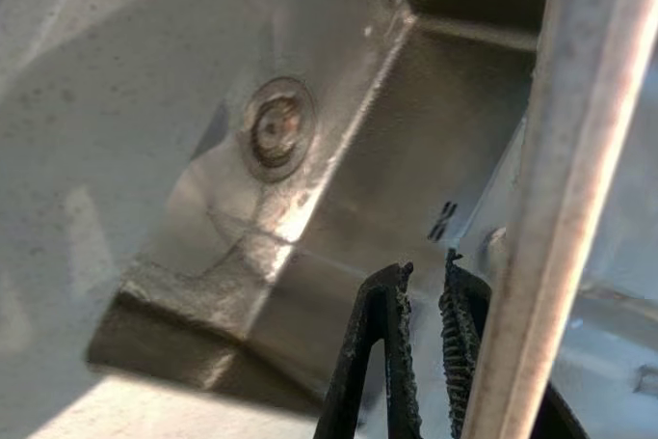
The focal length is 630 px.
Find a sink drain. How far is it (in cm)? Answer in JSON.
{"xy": [278, 115], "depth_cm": 68.8}
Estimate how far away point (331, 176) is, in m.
0.789
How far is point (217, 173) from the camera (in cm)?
64.6
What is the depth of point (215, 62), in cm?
32.3
